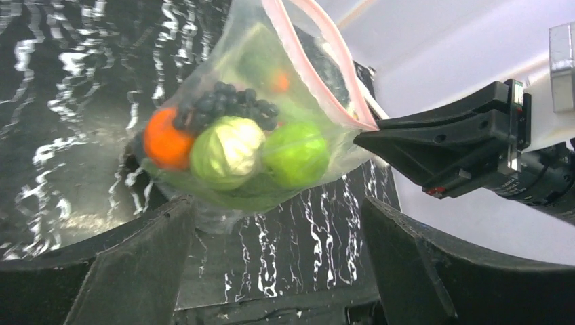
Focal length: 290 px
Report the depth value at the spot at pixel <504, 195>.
I'd estimate 9.8 in.
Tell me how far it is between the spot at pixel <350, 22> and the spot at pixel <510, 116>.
The distance is about 30.6 in.
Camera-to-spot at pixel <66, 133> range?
That's 15.5 in.
